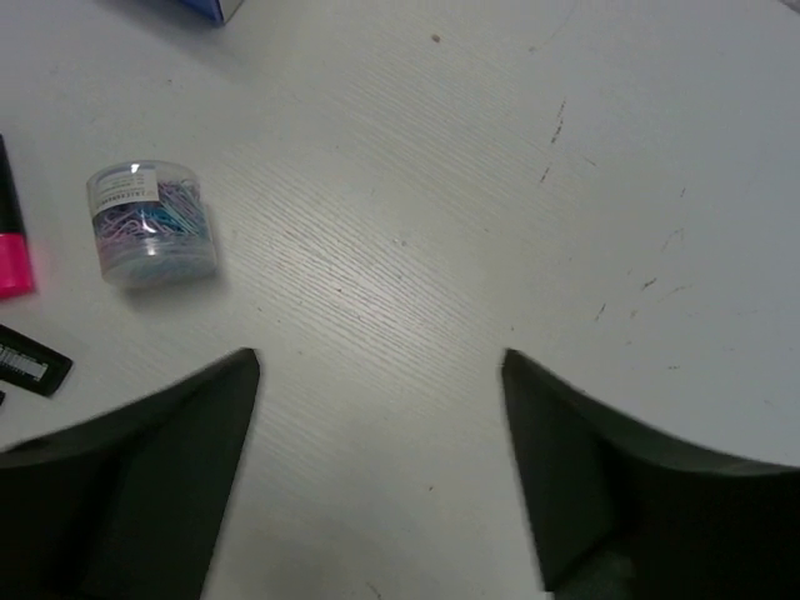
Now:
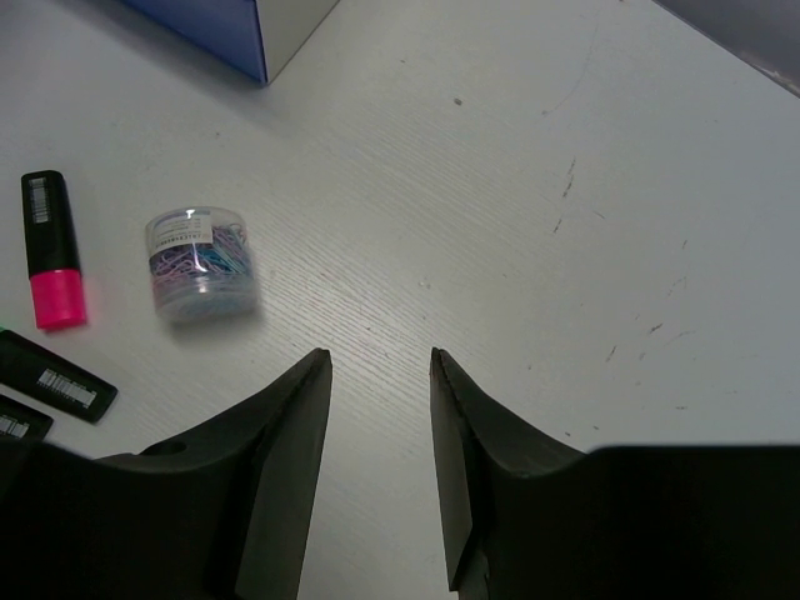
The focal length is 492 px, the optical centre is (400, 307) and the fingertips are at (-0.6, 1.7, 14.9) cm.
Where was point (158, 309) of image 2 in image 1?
[104, 274]
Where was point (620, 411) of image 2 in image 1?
[609, 372]
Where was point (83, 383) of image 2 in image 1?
[32, 355]
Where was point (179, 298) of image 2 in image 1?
[125, 261]
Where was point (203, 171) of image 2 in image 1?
[155, 122]
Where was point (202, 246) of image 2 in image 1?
[149, 205]
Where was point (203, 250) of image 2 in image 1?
[150, 209]
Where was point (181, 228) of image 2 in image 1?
[123, 185]
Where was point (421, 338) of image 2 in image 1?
[397, 299]
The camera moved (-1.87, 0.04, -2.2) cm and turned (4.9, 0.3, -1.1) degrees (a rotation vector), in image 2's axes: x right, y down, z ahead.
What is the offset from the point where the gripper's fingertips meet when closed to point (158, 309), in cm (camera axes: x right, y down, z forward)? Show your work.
Match in image 1: (104, 274)
Lens distortion: small
Corrected for the turn = (104, 274) rotated by (-4.9, -0.3, 1.1) degrees = (102, 310)
Shift in x = 102 - 158 = -56 px
Pixels from centre = 102 - 400 = -298 px
Depth = (focal length · move right - pixels from centre · move ahead) / shift = (492 · (-1.87) - (-298) · (-2.2)) / (-56) = (-920.04 - 655.6) / (-56) = -1575.64 / (-56) = 28.1 cm
Right of the camera = (x - centre x) · depth / focal length = (158 - 400) · 28.1 / 492 = -13.8 cm
Down from the camera = (y - centre y) · depth / focal length = (309 - 307) · 28.1 / 492 = 0.1 cm
From the fingertips = (right, down, depth) - fingertips = (-13.8, 0.1, 28.1) - (-0.6, 1.7, 14.9) = (-13.2, -1.6, 13.2) cm
Between the fingers? no
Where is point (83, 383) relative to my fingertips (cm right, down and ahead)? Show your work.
Match in image 1: (32, 355)
Lens distortion: small
Corrected for the turn = (32, 355) rotated by (-4.9, -0.3, 1.1) degrees = (22, 391)
Shift in x = 22 - 83 = -61 px
Pixels from centre = 22 - 400 = -378 px
Depth = (focal length · move right - pixels from centre · move ahead) / shift = (492 · (-1.87) - (-378) · (-2.2)) / (-61) = (-920.04 - 831.6) / (-61) = -1751.64 / (-61) = 28.7 cm
Right of the camera ≈ -18.8 cm
Down from the camera ≈ 4.5 cm
From the fingertips = (right, down, depth) - fingertips = (-18.8, 4.5, 28.7) - (-0.6, 1.7, 14.9) = (-18.2, 2.8, 13.8) cm
Between the fingers? no
